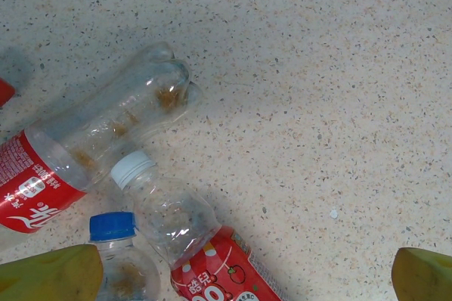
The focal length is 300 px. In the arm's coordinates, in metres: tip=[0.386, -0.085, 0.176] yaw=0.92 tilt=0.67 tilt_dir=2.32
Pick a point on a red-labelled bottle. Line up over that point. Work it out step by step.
Red-labelled bottle: pixel (91, 151)
Where the gripper would land: (224, 233)
Gap right in the image ≈ -0.094 m
Gap up in the image ≈ 0.056 m
Image right, in the arm's axes = (cos(yaw), sin(yaw)) = (cos(0.92), sin(0.92)) = (0.606, 0.796)
Image up, in the arm's axes = (-sin(yaw), cos(yaw)) = (-0.796, 0.606)
Move = gap right × image right + gap up × image up = -0.094 × (0.606, 0.796) + 0.056 × (-0.796, 0.606) = (-0.102, -0.041) m
New position = tip + move = (0.386, -0.085) + (-0.102, -0.041) = (0.284, -0.126) m
Length of the move = √((-0.102)² + (-0.041)²) = 0.110 m
Lined up to begin with (within 0.02 m)? 0.110 ≥ 0.02, so no
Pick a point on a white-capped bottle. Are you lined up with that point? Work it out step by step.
White-capped bottle: pixel (200, 249)
Where the gripper would land: (224, 233)
Gap right in the image ≈ -0.016 m
Gap up in the image ≈ -0.010 m
Image right, in the arm's axes = (cos(yaw), sin(yaw)) = (cos(0.92), sin(0.92)) = (0.606, 0.796)
Image up, in the arm's axes = (-sin(yaw), cos(yaw)) = (-0.796, 0.606)
Move = gap right × image right + gap up × image up = -0.016 × (0.606, 0.796) + (-0.010) × (-0.796, 0.606) = (-0.002, -0.019) m
New position = tip + move = (0.386, -0.085) + (-0.002, -0.019) = (0.384, -0.104) m
Length of the move = √((-0.002)² + (-0.019)²) = 0.019 m
Lined up (within 0.02 m)? 0.019 < 0.02, so yes
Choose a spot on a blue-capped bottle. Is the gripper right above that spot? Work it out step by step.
Blue-capped bottle: pixel (122, 277)
Where the gripper would land: (224, 233)
Gap right in the image ≈ -0.069 m
Gap up in the image ≈ -0.029 m
Image right, in the arm's axes = (cos(yaw), sin(yaw)) = (cos(0.92), sin(0.92)) = (0.606, 0.796)
Image up, in the arm's axes = (-sin(yaw), cos(yaw)) = (-0.796, 0.606)
Move = gap right × image right + gap up × image up = -0.069 × (0.606, 0.796) + (-0.029) × (-0.796, 0.606) = (-0.019, -0.072) m
New position = tip + move = (0.386, -0.085) + (-0.019, -0.072) = (0.367, -0.157) m
Length of the move = √((-0.019)² + (-0.072)²) = 0.074 m
Lined up (within 0.02 m)? 0.074 ≥ 0.02, so no
